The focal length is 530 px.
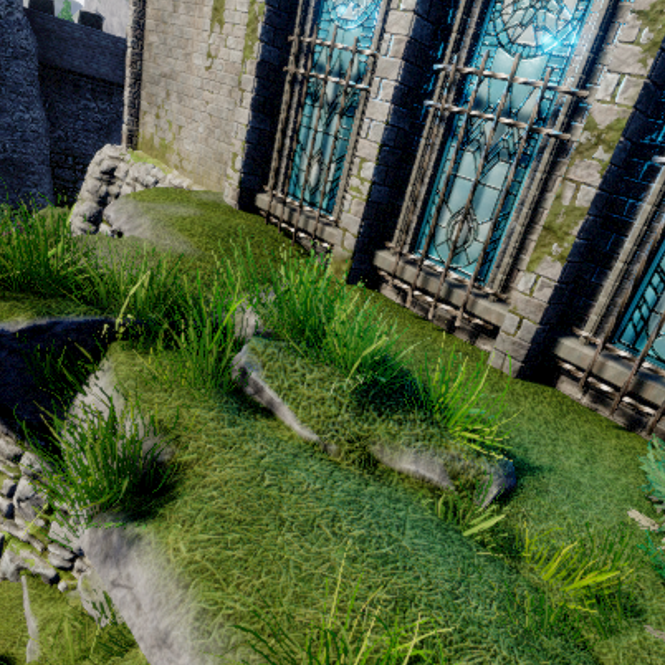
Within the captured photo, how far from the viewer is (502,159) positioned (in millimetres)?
6678

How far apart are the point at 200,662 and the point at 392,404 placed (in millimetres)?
2472

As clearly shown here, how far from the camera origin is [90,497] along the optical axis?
3276 mm

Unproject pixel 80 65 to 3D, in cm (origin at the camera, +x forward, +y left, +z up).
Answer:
(3677, 1555, 1616)

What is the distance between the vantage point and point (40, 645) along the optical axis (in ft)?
14.7

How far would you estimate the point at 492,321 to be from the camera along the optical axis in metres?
6.58

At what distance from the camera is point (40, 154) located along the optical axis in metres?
35.2

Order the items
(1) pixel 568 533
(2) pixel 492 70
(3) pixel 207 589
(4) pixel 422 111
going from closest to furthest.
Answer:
(3) pixel 207 589, (1) pixel 568 533, (2) pixel 492 70, (4) pixel 422 111

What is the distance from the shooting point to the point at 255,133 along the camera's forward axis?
31.4 ft

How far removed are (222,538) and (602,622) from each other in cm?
248

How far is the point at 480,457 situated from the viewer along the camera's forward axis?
409cm

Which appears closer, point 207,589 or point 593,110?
point 207,589

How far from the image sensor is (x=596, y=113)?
5386 millimetres

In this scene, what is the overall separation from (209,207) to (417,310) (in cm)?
412

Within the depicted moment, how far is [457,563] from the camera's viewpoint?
3.16 metres

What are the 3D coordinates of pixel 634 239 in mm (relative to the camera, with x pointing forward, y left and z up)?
(5432, -3100, 916)

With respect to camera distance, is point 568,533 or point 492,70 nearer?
point 568,533

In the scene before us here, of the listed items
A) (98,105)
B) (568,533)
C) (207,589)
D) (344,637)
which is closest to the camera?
(344,637)

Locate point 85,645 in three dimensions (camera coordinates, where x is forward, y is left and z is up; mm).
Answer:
(4119, 2017, -2578)

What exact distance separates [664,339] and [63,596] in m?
6.59

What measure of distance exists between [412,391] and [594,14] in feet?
14.4

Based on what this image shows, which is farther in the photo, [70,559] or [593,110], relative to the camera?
[593,110]

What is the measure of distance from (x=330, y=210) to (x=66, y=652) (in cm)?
689
